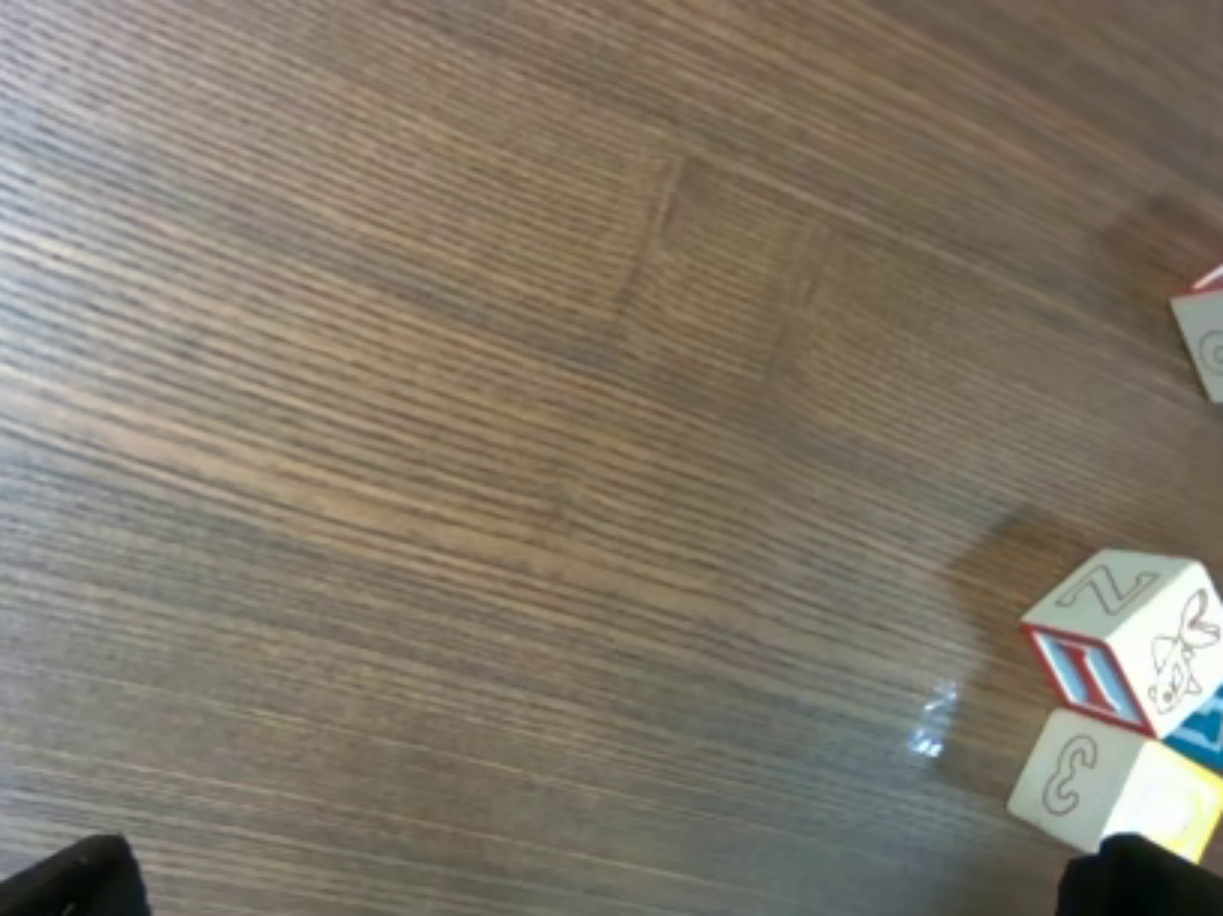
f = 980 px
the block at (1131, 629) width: 4 cm.
